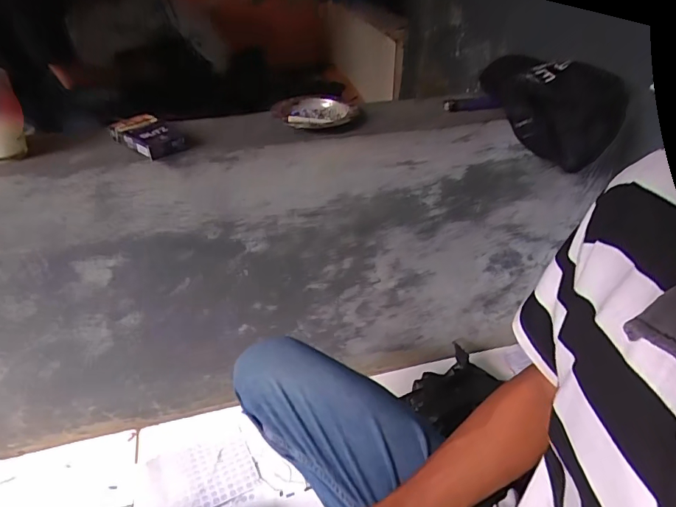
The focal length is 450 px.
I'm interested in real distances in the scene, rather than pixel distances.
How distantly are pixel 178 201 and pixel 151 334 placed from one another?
0.245 meters

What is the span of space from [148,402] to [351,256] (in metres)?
0.452

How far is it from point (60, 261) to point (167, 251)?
0.440 feet

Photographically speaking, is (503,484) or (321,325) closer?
(503,484)

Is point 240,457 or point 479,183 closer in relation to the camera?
point 479,183

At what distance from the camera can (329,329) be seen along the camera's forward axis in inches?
31.52

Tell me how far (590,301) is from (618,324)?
2.7cm

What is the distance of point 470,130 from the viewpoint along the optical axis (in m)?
0.627

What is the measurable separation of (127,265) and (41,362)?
8.94 inches

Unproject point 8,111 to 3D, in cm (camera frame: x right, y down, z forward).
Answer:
(-37.8, -16.3, 51.3)

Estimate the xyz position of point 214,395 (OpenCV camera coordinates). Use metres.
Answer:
(-0.227, 0.262, 0.824)

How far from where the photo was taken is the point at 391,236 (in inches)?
27.78

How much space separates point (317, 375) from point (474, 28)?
2.923ft

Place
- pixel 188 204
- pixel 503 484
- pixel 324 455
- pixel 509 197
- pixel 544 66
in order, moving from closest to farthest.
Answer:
pixel 503 484
pixel 324 455
pixel 188 204
pixel 544 66
pixel 509 197

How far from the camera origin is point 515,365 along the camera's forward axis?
0.885 m

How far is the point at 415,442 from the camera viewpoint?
494mm

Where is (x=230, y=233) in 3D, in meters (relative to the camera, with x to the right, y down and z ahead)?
(-0.151, -0.028, 0.628)

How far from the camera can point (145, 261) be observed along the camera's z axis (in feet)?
2.031

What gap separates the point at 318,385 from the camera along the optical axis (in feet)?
1.754

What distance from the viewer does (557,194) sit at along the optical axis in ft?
2.430

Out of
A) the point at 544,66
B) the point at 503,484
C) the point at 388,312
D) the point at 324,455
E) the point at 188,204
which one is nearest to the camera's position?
the point at 503,484

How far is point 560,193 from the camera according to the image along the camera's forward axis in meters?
0.742

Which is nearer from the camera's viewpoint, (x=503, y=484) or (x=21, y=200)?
(x=503, y=484)
